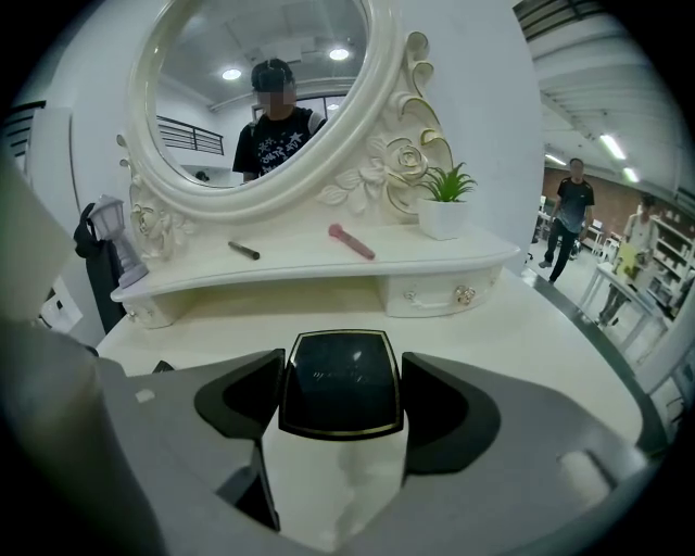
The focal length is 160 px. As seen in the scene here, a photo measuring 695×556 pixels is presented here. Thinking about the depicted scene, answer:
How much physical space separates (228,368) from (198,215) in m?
0.28

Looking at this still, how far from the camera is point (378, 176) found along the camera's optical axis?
216mm

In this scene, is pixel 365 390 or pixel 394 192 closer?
pixel 365 390

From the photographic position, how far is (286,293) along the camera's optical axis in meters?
0.28

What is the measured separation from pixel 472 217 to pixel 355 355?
0.31 meters

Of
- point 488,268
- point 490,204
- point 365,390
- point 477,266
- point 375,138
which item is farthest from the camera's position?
point 490,204

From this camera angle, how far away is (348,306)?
236mm

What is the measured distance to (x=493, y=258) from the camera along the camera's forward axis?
144mm

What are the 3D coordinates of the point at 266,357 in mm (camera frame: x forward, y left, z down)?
(89, 48, 51)

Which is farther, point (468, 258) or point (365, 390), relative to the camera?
point (468, 258)

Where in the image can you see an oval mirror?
(267, 86)

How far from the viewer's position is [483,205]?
23.7cm

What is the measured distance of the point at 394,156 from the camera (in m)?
0.20

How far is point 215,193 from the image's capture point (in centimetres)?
20.3

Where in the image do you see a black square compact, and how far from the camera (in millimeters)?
[341,380], 94 millimeters

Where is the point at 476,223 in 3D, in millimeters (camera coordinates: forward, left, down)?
(248, -241, -94)

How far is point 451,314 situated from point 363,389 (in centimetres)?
16.8

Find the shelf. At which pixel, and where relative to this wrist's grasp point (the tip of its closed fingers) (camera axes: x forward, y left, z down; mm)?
[326, 266], offset (51, 11, -60)

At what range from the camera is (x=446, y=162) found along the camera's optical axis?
0.19m

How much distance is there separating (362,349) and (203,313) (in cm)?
30.6
